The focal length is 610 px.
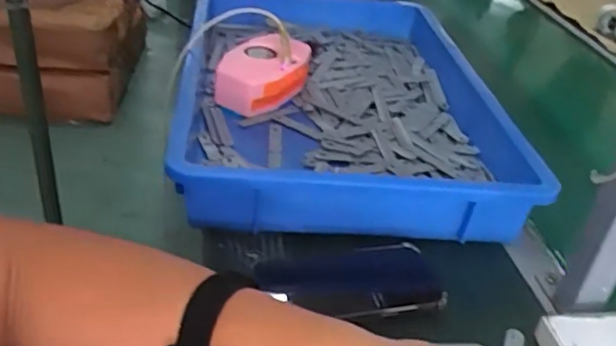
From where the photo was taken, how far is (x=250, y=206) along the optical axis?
56.7cm

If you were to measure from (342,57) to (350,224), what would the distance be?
0.387m

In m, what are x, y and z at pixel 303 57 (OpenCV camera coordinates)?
(-0.006, -0.152, 0.807)

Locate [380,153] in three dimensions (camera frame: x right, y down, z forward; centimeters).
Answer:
(8.5, -2.3, 71.8)

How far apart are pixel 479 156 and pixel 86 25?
1.747 m

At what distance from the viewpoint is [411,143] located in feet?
2.449

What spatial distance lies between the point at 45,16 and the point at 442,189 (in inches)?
75.19

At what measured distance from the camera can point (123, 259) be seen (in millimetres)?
372

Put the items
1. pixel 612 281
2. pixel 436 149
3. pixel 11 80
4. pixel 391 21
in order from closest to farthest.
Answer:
1. pixel 612 281
2. pixel 436 149
3. pixel 391 21
4. pixel 11 80

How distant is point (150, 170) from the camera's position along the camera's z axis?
214.0 cm

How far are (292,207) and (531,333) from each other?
23.6 centimetres

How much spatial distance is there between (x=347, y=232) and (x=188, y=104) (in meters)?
0.290

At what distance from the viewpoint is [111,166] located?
7.048 ft

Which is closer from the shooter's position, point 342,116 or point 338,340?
point 338,340

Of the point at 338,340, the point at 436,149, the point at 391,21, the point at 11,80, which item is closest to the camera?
the point at 338,340

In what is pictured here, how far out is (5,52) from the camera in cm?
195.7

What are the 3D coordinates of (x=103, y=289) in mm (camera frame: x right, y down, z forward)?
(-119, 68, 356)

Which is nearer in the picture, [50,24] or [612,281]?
[612,281]

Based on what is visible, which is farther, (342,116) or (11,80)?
(11,80)

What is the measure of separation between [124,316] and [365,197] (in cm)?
27.4

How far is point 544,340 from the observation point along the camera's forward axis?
1.632ft

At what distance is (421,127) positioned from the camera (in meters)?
0.780

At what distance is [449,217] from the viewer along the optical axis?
0.585 meters
